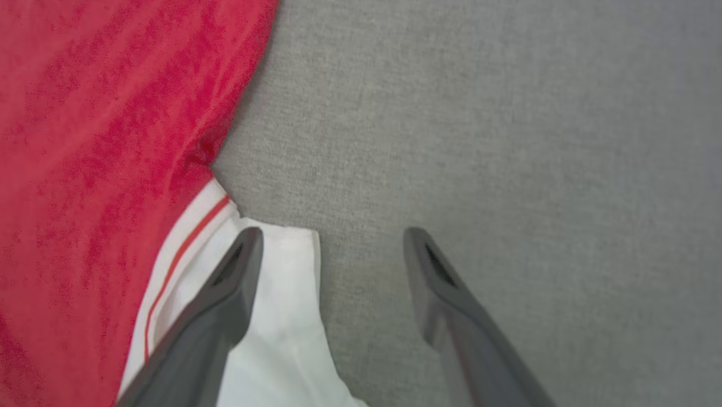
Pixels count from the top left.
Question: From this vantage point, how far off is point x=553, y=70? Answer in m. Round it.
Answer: 0.19 m

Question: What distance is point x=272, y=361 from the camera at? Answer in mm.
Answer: 154 mm

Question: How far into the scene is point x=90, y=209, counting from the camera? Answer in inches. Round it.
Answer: 7 in

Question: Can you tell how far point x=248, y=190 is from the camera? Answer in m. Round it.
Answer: 0.17 m

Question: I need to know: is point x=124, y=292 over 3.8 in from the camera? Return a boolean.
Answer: True

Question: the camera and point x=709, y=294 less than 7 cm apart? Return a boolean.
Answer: False

